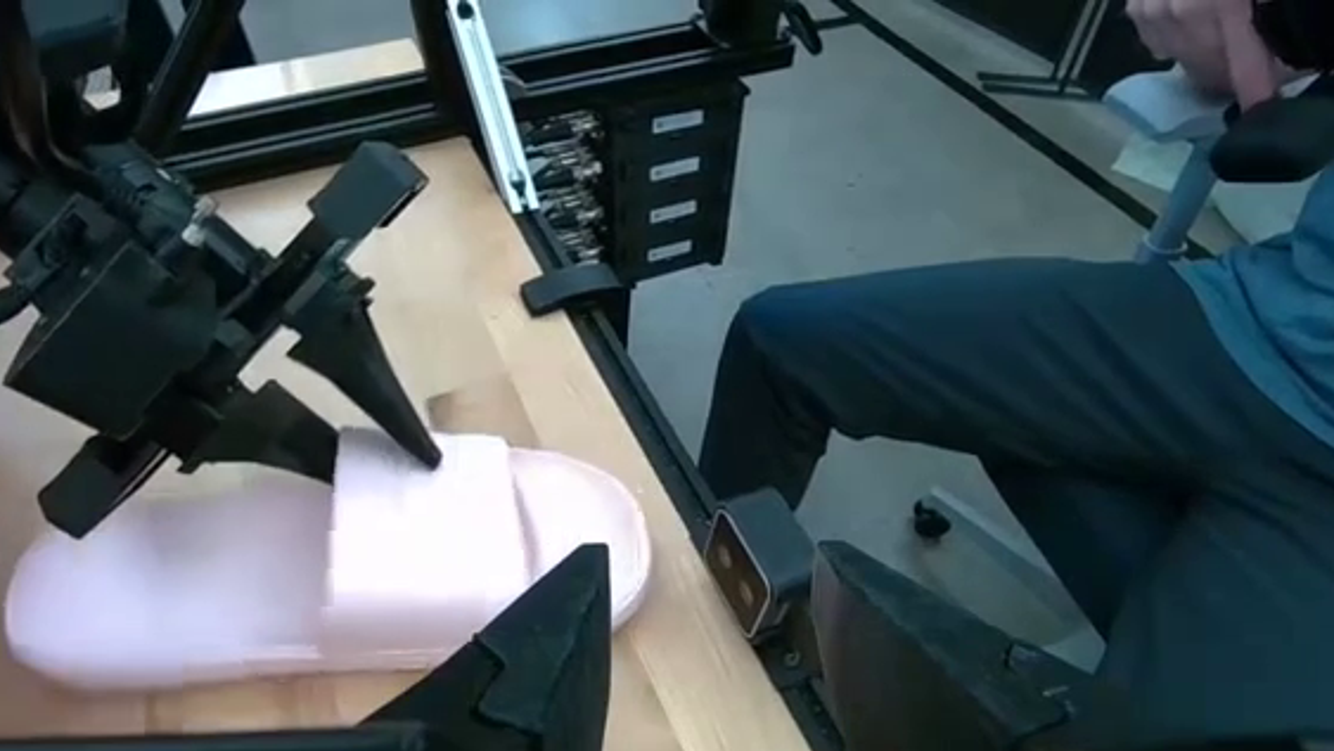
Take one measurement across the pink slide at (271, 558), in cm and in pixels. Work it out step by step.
Physical span ≈ 24.9 cm
Endpoints: (14, 578), (644, 530)
Span in the image = √((644 - 14)² + (578 - 530)²) = 632 px
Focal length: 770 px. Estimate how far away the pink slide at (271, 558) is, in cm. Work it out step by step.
Depth = focal length × physical span / span in the image = 770 × 24.9 / 632 = 30.3 cm
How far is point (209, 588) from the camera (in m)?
0.30
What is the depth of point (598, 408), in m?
0.40
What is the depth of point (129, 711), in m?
0.30
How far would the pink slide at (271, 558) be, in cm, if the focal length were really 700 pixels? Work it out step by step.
Depth = focal length × physical span / span in the image = 700 × 24.9 / 632 = 27.6 cm
